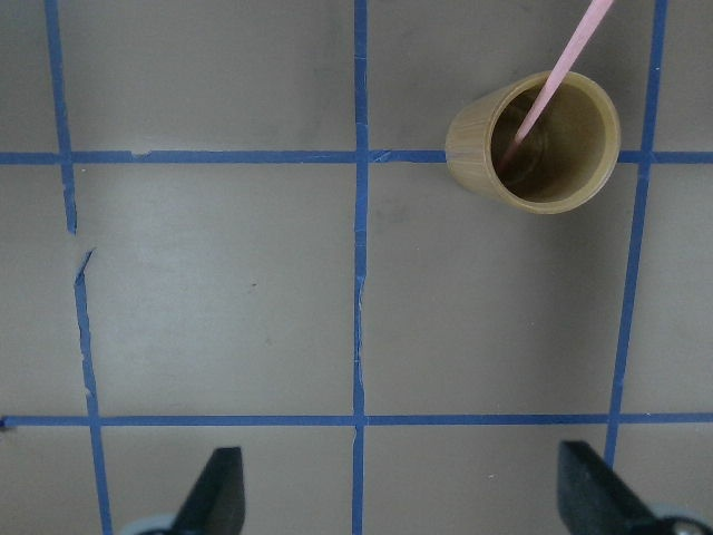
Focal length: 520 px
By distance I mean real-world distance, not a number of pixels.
### how far apart pixel column 225, row 476 and pixel column 378, row 268
Approximately 328mm

### How far away from the viewer does pixel column 231, row 380 sit?
Approximately 469mm

### Checking: how far is pixel column 378, row 268 from my camera right now?
Approximately 448mm

